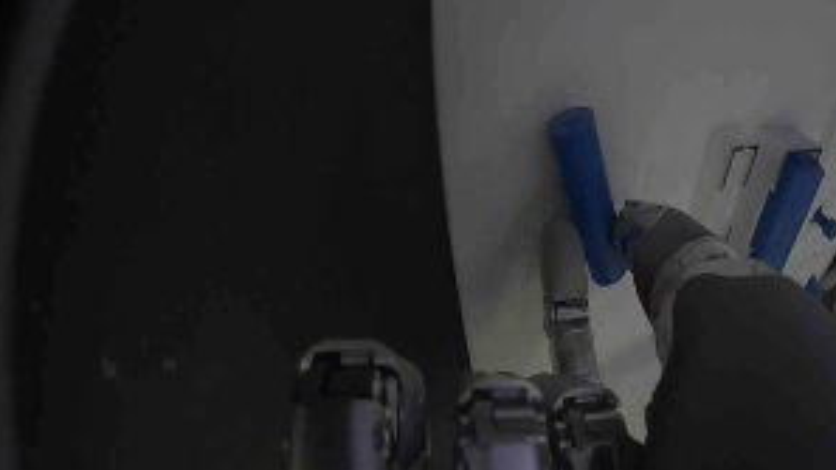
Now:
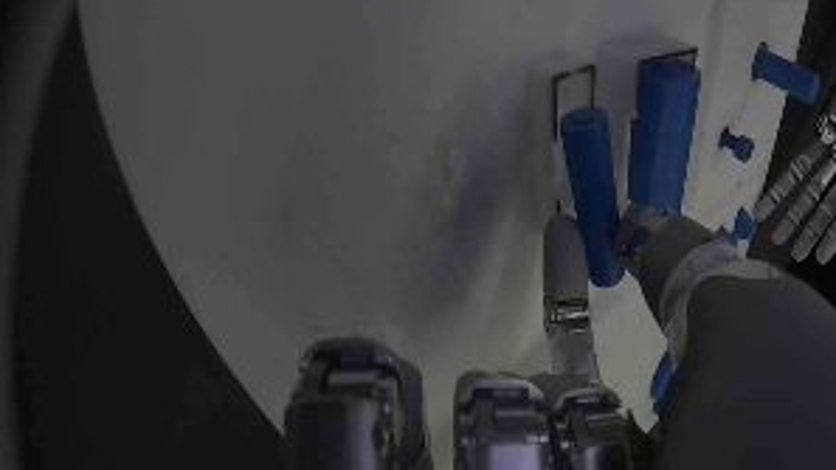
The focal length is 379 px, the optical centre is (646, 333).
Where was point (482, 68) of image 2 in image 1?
[686, 124]
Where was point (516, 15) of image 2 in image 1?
[715, 93]
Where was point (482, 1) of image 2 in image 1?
[699, 77]
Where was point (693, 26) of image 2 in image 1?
[818, 128]
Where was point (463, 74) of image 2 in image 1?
[674, 124]
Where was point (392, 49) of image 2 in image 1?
[640, 90]
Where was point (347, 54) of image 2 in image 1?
[614, 82]
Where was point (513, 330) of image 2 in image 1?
[639, 325]
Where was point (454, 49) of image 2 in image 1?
[674, 105]
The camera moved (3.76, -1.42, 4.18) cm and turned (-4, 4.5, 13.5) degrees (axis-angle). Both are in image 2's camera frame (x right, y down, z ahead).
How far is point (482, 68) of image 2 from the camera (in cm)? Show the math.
Match in image 1: (686, 124)
Lens distortion: too large to triangulate
Estimated depth ≈ 9.9 cm
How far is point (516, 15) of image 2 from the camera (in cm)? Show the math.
Match in image 1: (715, 93)
Lens distortion: too large to triangulate
Estimated depth ≈ 9.9 cm
